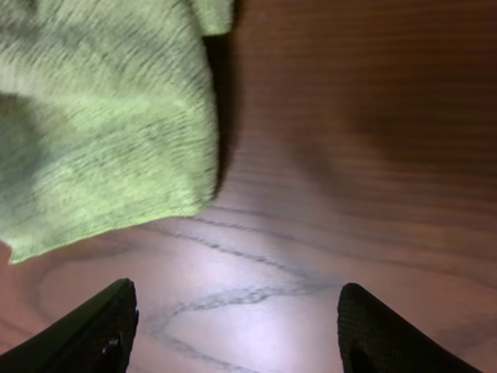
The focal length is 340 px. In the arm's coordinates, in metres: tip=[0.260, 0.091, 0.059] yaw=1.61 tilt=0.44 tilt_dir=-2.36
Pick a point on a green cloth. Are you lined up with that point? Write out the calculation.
Green cloth: at (79, 77)
Where the gripper would land: (281, 241)
Gap right in the image ≈ -0.080 m
Gap up in the image ≈ 0.075 m
Image right, in the arm's axes = (cos(yaw), sin(yaw)) = (cos(1.61), sin(1.61)) = (-0.039, 0.999)
Image up, in the arm's axes = (-sin(yaw), cos(yaw)) = (-0.999, -0.039)
Move = gap right · image right + gap up · image up = -0.080 · (-0.039, 0.999) + 0.075 · (-0.999, -0.039) = (-0.072, -0.083) m
Goal = tip + move = (0.260, 0.091) + (-0.072, -0.083) = (0.188, 0.008) m
Length of the move = √((-0.072)² + (-0.083)²) = 0.110 m
Lined up (within 0.02 m)? 0.110 ≥ 0.02, so no
